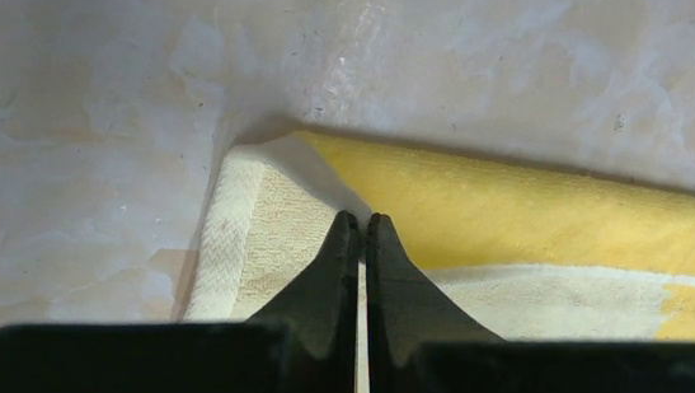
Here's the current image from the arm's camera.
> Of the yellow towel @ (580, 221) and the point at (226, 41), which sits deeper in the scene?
yellow towel @ (580, 221)
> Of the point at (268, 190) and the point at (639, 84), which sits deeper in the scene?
point at (639, 84)
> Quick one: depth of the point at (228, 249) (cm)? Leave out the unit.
19.3
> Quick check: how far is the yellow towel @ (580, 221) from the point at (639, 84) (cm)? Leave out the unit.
6.4
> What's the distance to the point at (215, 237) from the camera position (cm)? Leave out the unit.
18.9
